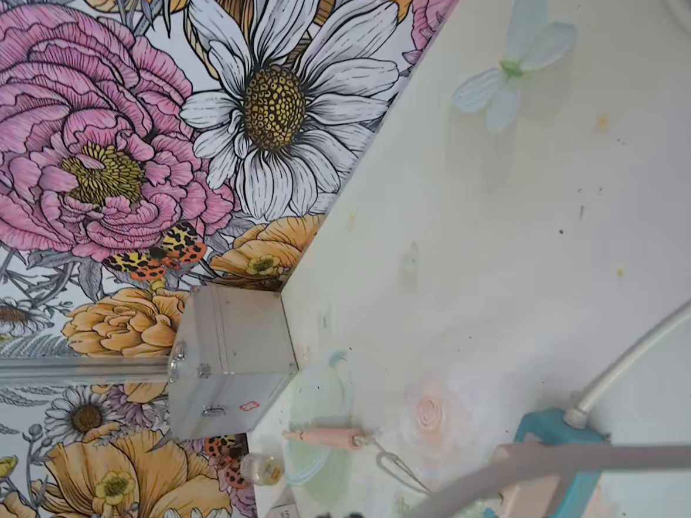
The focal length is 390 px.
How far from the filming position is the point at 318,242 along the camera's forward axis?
63.5cm

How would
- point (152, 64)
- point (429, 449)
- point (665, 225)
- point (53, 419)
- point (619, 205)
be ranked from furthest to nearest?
point (53, 419), point (152, 64), point (429, 449), point (619, 205), point (665, 225)

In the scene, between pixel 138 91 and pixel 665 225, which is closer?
pixel 665 225

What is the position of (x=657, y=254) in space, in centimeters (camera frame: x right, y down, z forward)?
(20.0, -0.1, 26.0)

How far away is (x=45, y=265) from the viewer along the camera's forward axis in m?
0.58

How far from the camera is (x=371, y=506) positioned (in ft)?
1.49

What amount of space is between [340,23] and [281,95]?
98mm

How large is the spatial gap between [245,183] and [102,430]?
1.870ft

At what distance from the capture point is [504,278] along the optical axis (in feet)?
1.15

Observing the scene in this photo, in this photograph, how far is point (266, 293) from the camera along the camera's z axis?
0.71 m

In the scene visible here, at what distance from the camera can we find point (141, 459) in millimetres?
748

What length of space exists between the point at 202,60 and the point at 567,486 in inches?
18.98

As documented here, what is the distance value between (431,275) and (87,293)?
0.57 meters

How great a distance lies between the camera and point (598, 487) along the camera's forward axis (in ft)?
0.87

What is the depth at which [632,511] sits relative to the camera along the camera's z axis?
0.25m

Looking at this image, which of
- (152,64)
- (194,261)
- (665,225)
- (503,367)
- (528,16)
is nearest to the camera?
(665,225)

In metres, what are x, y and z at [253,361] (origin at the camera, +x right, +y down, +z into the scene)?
(-0.148, 0.155, 0.614)

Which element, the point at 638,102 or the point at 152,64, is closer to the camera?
the point at 638,102

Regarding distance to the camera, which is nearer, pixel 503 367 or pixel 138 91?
pixel 503 367

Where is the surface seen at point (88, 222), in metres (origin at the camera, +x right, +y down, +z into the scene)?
(-0.356, -0.044, 0.544)

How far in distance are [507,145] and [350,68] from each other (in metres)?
0.22

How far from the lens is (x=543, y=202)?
329 mm

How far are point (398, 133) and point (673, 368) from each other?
35.3 centimetres
